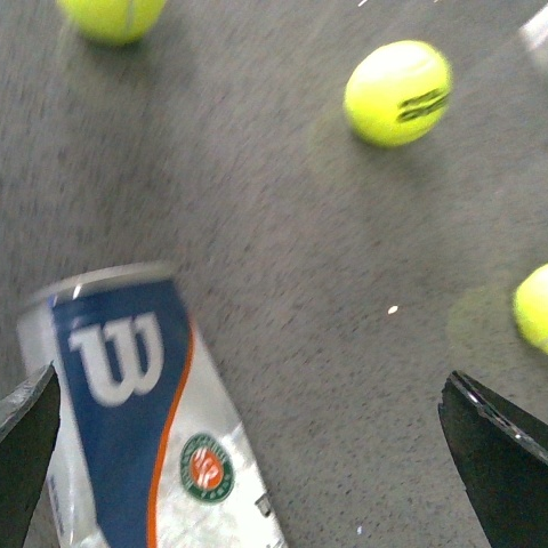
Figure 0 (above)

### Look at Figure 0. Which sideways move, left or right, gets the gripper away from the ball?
left

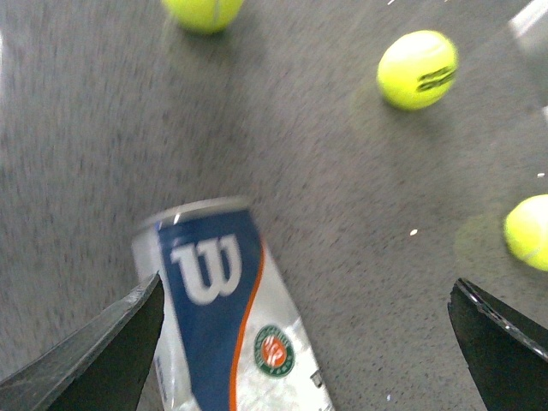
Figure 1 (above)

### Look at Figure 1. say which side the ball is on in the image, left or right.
right

